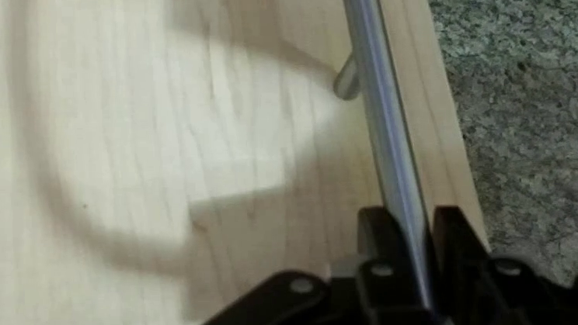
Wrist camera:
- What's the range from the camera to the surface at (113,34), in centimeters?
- 19.6 cm
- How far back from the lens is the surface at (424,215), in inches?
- 6.4 in
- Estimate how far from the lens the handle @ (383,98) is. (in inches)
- 6.9 in
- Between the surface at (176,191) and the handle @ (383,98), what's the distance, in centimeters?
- 7.0 cm
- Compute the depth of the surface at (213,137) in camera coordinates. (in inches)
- 7.5 in
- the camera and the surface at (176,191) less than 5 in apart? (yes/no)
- No
